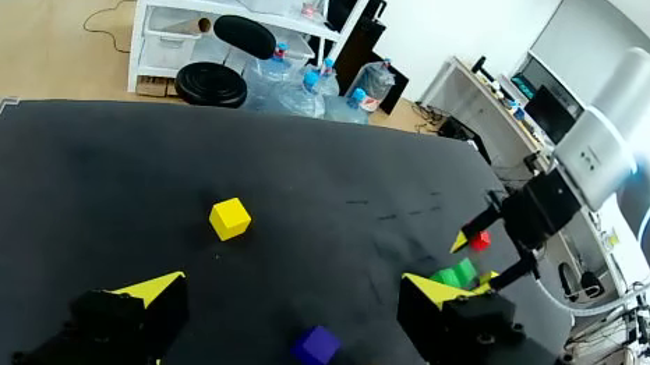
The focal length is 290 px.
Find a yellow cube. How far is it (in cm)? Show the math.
Position in the image: (230, 219)
Opposite edges: (212, 226), (245, 210)
Size in pixels = sqrt((245 - 212)^2 + (226 - 210)^2) = 37 px
Real size: about 3.9 cm
Depth = focal length * real size / size in pixels = 290 * 3.9 / 37 = 30.6 cm
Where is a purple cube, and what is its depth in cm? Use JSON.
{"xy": [314, 348], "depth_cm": 23.0}
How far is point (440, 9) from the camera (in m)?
1.923
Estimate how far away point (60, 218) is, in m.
0.230
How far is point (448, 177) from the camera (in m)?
0.607
